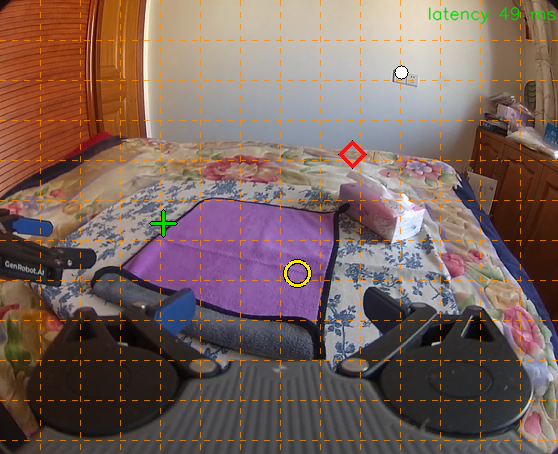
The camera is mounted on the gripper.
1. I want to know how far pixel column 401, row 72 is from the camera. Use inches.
52.4
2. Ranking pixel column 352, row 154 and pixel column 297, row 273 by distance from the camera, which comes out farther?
pixel column 352, row 154
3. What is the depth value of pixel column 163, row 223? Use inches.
18.2
